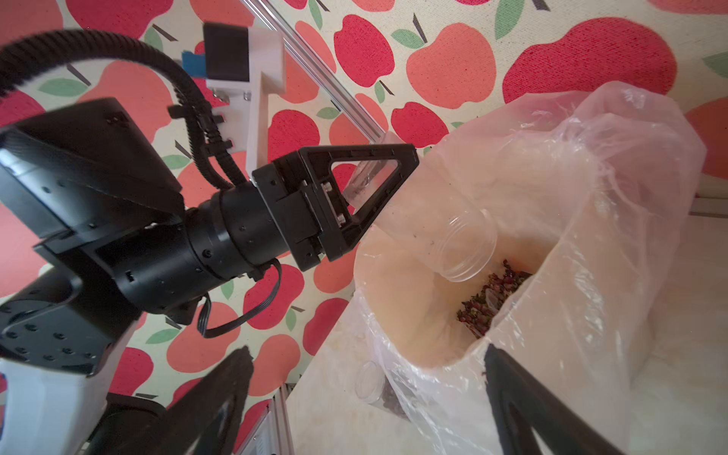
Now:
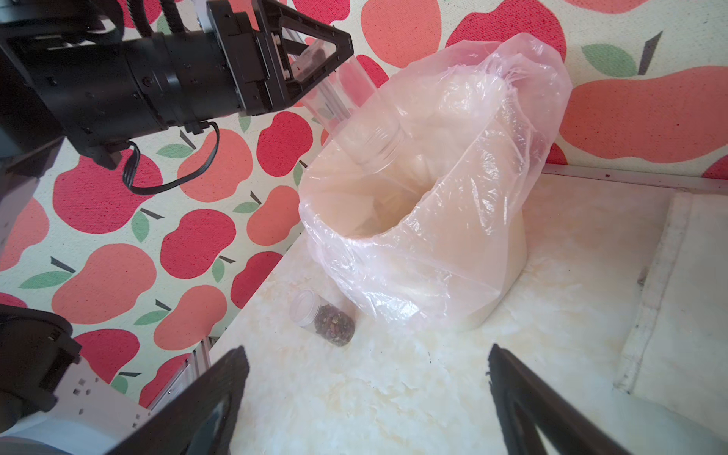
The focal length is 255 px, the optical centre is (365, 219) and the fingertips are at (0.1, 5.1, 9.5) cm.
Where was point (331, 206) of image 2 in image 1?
[388, 296]
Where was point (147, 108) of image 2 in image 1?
[210, 275]
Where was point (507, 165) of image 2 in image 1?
[615, 283]
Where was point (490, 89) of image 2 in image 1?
[571, 159]
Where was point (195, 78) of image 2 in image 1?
[251, 237]
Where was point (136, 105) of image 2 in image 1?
[200, 276]
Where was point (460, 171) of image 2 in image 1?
[543, 290]
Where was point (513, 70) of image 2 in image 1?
[604, 142]
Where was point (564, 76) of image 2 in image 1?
[688, 134]
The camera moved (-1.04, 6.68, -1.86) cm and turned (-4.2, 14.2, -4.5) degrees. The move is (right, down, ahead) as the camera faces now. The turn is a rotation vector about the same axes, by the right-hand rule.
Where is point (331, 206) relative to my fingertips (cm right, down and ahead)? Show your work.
In image 1: (388, 296)
Lens distortion: small, but non-square pixels can throw off triangulation
Depth ≈ 27.0 cm
Right of the camera = (x - centre x) * depth / focal length = (331 - 365) * 27.0 / 255 = -3.6 cm
Down from the camera = (y - centre y) * depth / focal length = (206 - 219) * 27.0 / 255 = -1.4 cm
Offset = (right, down, depth) - fingertips = (-3.6, -1.4, 27.0) - (0.1, 5.1, 9.5) = (-3.7, -6.5, 17.5) cm
Would the fingertips close on that exact spot? no
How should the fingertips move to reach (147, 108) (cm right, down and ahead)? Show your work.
In image 1: (210, 275)
Lens distortion: small, but non-square pixels can throw off triangulation
Depth ≈ 15.4 cm
Right of the camera ≈ -13.2 cm
Down from the camera ≈ -6.3 cm
Offset = (right, down, depth) - fingertips = (-13.2, -6.3, 15.4) - (0.1, 5.1, 9.5) = (-13.3, -11.4, 5.9) cm
Would the fingertips close on that exact spot? no
